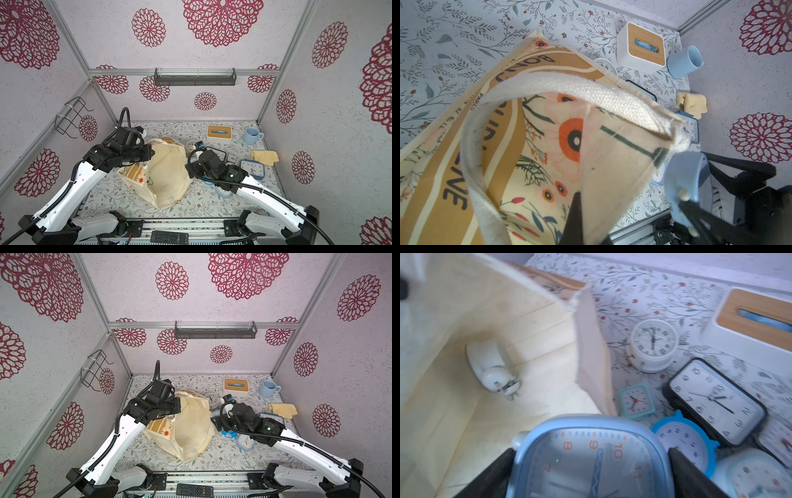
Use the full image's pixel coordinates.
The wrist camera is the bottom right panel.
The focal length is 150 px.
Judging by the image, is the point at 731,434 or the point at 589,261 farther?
the point at 589,261

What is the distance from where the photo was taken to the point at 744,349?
322 mm

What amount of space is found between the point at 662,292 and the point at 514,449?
1.706 feet

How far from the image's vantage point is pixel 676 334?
33.4 cm

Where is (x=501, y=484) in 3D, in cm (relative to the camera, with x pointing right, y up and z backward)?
(-5.0, -5.4, -8.0)

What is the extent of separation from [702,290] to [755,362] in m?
0.232

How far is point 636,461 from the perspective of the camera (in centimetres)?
9.2

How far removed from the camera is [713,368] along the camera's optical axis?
30.4 centimetres

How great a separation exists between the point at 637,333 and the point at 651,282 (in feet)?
0.773

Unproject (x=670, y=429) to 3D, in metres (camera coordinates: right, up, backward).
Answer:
(0.139, -0.093, -0.285)

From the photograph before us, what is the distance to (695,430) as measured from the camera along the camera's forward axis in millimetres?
271

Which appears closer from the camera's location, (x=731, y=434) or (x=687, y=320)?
(x=731, y=434)

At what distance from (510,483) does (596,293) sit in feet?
1.682

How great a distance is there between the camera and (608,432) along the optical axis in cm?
9.6

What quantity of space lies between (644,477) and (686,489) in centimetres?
2.1

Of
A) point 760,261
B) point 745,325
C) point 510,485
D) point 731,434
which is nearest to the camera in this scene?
point 510,485

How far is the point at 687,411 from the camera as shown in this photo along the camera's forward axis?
285 millimetres

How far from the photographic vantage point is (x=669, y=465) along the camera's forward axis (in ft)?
0.299

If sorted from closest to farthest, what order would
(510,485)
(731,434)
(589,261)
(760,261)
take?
(510,485)
(731,434)
(760,261)
(589,261)

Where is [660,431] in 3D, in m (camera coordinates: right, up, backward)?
(0.120, -0.095, -0.284)

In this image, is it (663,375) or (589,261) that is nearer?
(663,375)

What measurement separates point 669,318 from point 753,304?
0.532 ft

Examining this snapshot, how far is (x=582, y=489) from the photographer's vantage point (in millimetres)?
87
